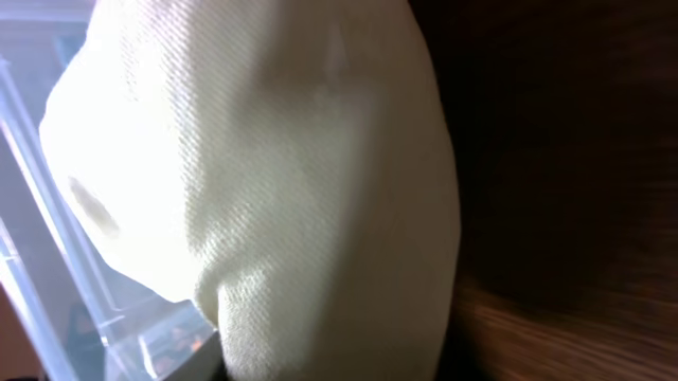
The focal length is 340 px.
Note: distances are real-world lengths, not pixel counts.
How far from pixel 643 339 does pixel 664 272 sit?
1.8 cm

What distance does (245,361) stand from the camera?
0.205ft

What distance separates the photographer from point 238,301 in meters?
0.063

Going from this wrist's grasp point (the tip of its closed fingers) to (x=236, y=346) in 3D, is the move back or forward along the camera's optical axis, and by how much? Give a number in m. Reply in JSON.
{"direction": "back", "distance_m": 0.031}

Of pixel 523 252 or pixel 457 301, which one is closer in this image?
pixel 523 252

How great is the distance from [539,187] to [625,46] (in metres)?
0.032

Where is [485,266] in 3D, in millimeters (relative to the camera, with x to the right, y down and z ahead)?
(43, 22, 98)

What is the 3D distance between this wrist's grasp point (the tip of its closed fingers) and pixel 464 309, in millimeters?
45

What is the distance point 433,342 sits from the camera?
2.62 inches

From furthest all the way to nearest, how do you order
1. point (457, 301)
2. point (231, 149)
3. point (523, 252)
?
1. point (457, 301)
2. point (523, 252)
3. point (231, 149)

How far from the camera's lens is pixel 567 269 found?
3.17 inches

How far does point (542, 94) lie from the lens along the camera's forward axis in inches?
2.83

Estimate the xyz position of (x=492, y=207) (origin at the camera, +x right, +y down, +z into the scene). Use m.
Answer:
(0.041, 0.005, 0.090)

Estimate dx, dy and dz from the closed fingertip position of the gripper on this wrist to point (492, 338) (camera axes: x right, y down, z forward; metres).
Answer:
(0.049, 0.012, 0.012)

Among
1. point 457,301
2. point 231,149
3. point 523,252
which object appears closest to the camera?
point 231,149

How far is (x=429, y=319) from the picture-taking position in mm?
71

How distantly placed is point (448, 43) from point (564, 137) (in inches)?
1.35

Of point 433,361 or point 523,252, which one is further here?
point 523,252

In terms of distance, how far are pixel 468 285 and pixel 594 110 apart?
6.1 cm

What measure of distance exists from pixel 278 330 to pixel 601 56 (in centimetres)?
7.7

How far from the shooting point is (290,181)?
61mm

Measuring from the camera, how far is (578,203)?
0.074m

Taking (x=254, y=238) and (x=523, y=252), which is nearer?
(x=254, y=238)

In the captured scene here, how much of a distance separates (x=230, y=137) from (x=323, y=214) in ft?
0.070

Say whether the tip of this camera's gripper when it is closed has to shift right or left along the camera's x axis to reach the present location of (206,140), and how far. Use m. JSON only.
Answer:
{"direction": "left", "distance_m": 0.023}

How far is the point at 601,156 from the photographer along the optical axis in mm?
67

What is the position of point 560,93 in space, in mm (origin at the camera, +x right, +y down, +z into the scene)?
(46, -19, 69)
